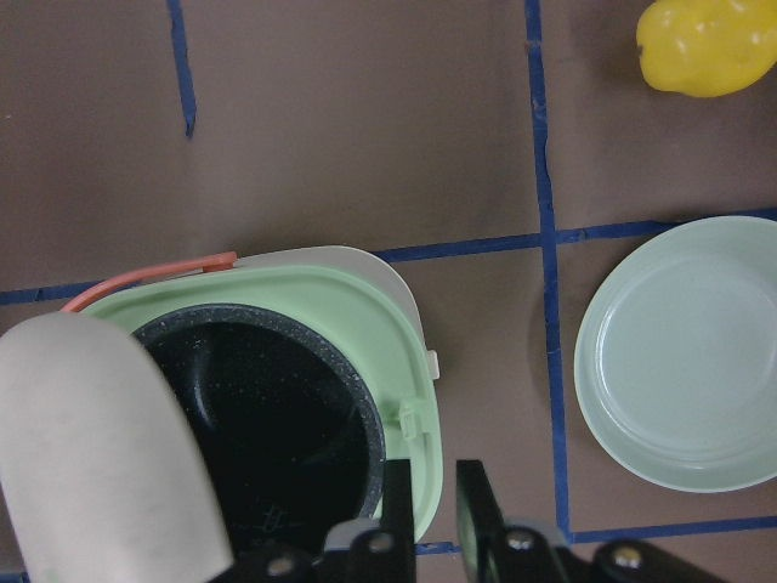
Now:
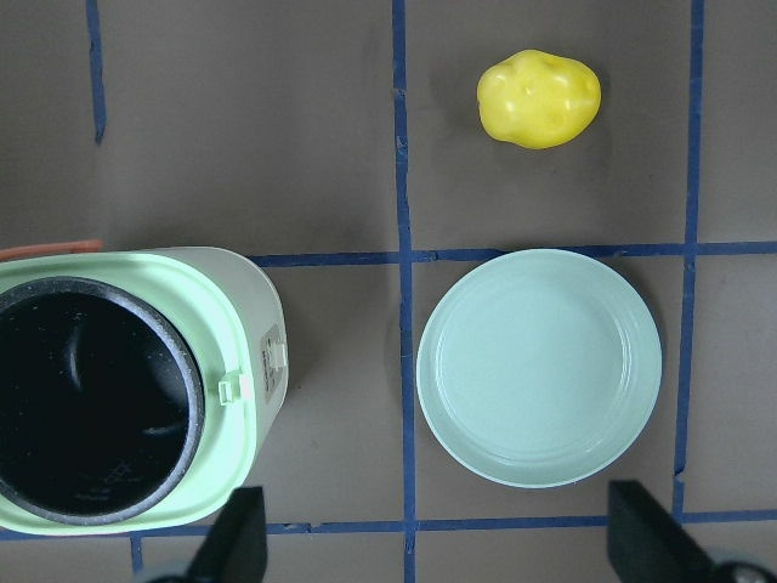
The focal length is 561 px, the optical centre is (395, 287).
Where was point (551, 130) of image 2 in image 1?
[734, 72]
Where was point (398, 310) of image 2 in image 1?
[543, 300]
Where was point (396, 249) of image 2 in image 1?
[537, 230]
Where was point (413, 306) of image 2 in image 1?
[559, 294]
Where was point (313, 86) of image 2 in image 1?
[432, 47]
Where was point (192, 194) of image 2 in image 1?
[299, 187]
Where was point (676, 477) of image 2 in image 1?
out of view
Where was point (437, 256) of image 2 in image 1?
[587, 235]
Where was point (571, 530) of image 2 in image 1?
[749, 533]
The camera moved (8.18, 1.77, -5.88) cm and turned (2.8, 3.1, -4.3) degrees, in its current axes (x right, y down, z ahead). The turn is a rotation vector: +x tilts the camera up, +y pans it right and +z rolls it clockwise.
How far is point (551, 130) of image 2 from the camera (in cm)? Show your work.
Match in image 1: (734, 72)
Lens distortion: small
Without the rotation = (734, 72) rotated by (-2.8, -3.1, 4.3) degrees = (702, 132)
Disparity in x = 702 - 551 = 151 px
Pixels from centre = 702 - 395 = 307 px
Depth = (focal length × move right - pixels from centre × move ahead) / disparity = (561 × 8.18 - 307 × (-5.88)) / 151 = (4588.98 - (-1805.16)) / 151 = 6394.14 / 151 = 42.3 cm
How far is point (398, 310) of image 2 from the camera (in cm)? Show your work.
Match in image 1: (543, 300)
Lens distortion: small
Without the rotation = (543, 300) rotated by (-2.8, -3.1, 4.3) degrees = (509, 337)
Disparity in x = 509 - 398 = 111 px
Pixels from centre = 509 - 395 = 114 px
Depth = (focal length × move right - pixels from centre × move ahead) / disparity = (561 × 8.18 - 114 × (-5.88)) / 111 = (4588.98 - (-670.32)) / 111 = 5259.3 / 111 = 47.4 cm
